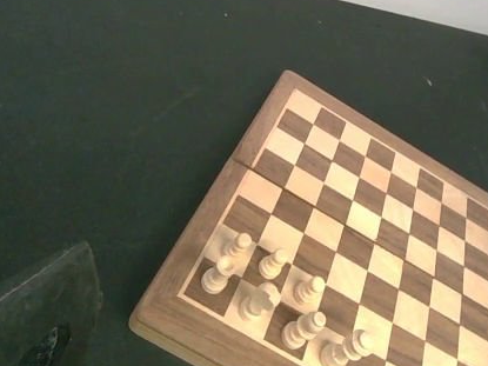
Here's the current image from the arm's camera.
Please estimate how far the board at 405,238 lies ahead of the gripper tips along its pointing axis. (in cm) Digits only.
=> 25
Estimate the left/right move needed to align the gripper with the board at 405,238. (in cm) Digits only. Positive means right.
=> 9
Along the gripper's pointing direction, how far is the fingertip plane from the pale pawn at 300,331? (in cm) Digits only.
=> 13
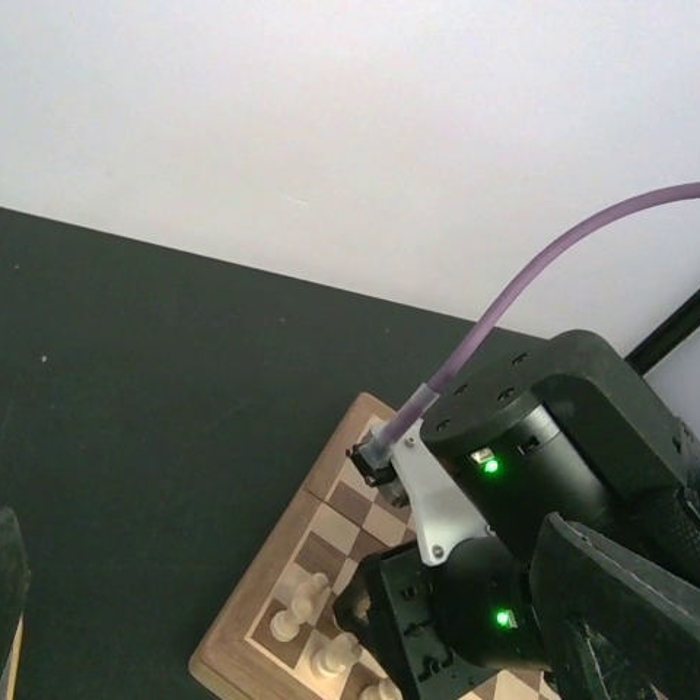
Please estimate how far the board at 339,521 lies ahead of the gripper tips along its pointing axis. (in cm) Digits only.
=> 24
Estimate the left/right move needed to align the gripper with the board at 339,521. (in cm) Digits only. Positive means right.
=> 4
